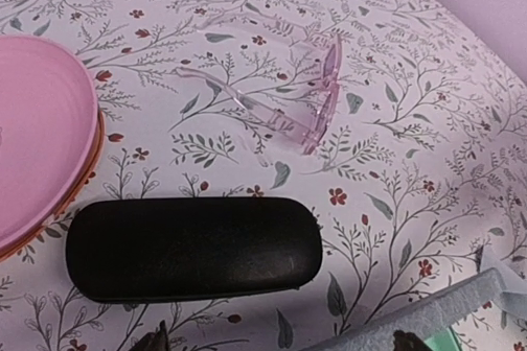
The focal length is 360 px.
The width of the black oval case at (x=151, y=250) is 0.059 m.
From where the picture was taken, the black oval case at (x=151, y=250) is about 0.189 m away.
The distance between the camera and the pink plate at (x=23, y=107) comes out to 0.227 m.
